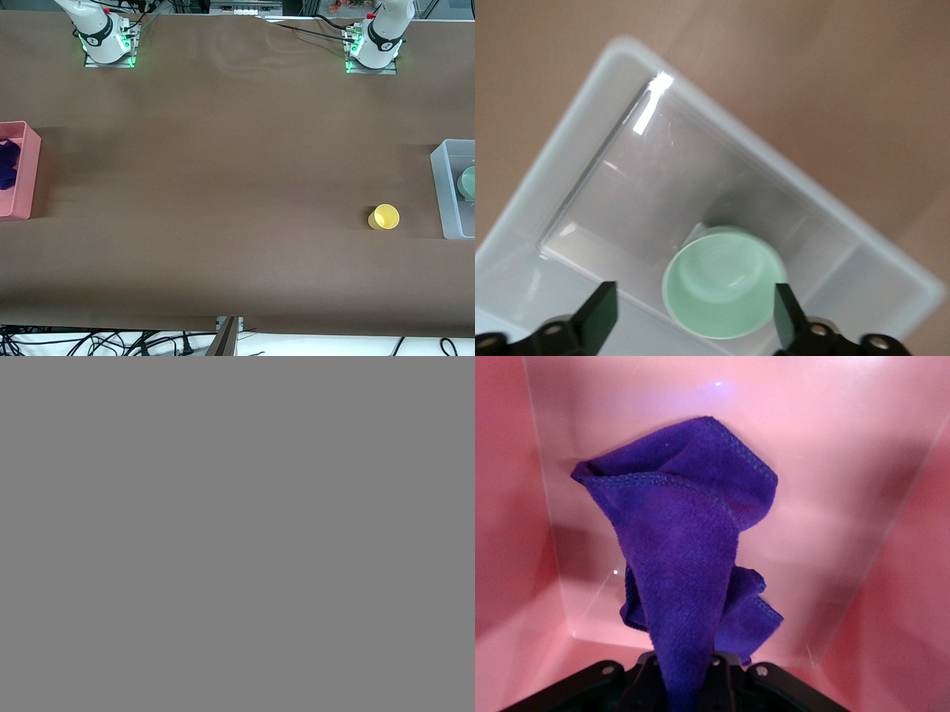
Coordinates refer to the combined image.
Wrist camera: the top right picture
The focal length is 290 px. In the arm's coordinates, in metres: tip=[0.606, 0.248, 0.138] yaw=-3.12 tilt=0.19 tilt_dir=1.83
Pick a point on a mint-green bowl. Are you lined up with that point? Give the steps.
Mint-green bowl: pixel (723, 283)
Going straight down, the gripper lands at: (698, 201)
Gap right in the picture ≈ 0.025 m
Gap up in the picture ≈ -0.101 m
Picture right, in the arm's axes = (cos(yaw), sin(yaw)) = (cos(-3.12), sin(-3.12)) = (-1.000, -0.022)
Picture up, in the arm's axes = (-sin(yaw), cos(yaw)) = (0.022, -1.000)
Move = gap right · picture right + gap up · picture up = 0.025 · (-1.000, -0.022) + (-0.101) · (0.022, -1.000) = (-0.027, 0.100) m
New position = tip + move = (0.606, 0.248) + (-0.027, 0.100) = (0.579, 0.348) m
Length of the move = √((-0.027)² + 0.100²) = 0.104 m
Lined up (within 0.02 m)? 0.104 ≥ 0.02, so no
